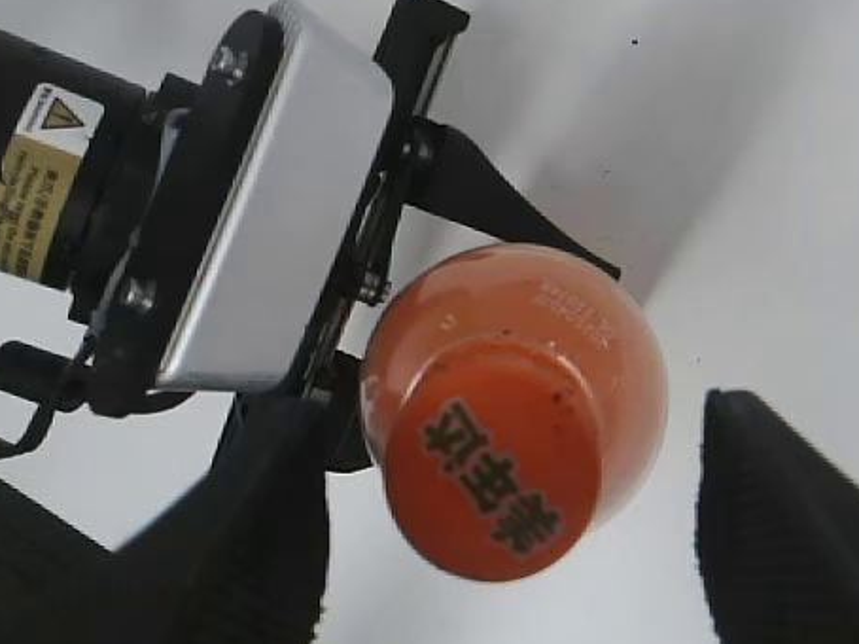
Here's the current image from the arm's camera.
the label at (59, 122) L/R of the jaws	Left
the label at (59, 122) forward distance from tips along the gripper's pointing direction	4.5 in
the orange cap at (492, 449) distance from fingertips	0.2 in
